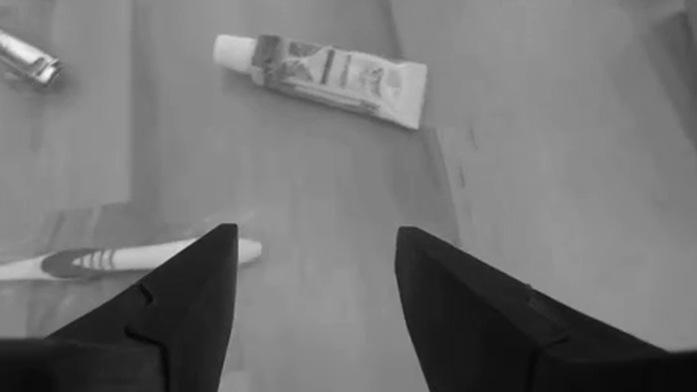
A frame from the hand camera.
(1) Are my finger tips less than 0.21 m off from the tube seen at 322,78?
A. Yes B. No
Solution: A.
